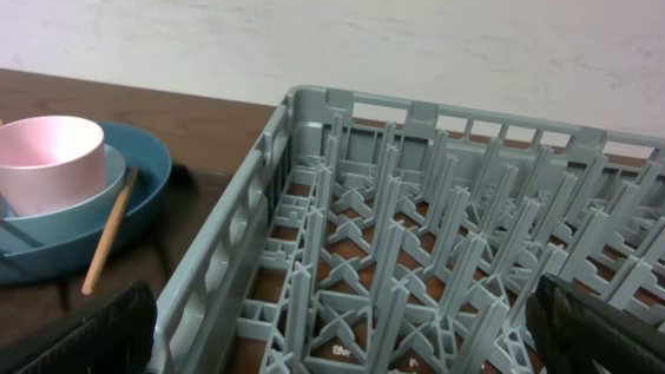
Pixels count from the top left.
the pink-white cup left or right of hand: left
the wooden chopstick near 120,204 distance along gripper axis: 6.9 inches
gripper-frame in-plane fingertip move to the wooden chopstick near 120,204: left 6.4 inches, down 2.8 inches
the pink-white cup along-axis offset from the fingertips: 8.0 inches
